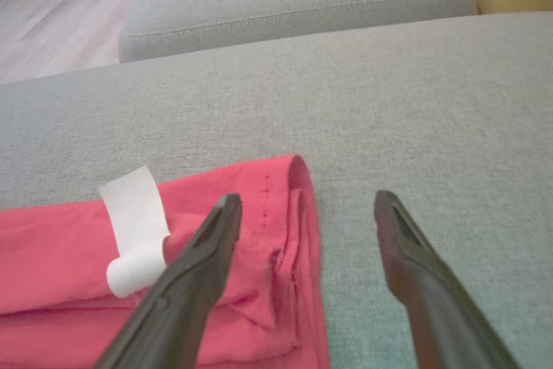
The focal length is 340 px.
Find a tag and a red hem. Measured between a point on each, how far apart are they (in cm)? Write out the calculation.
Tag: at (135, 231), depth ≈ 14.4 cm
Red hem: at (281, 224), depth ≈ 15.5 cm
Difference across the image ≈ 6.3 cm
Depth difference = 15.5 − 14.4 = 1.1 cm
Straight-line distance = √(difference across the image² + depth difference²) = √(6.3² + 1.1²) = 6.4 cm
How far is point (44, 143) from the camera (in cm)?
25.5
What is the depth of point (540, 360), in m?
0.129
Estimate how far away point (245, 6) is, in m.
0.470
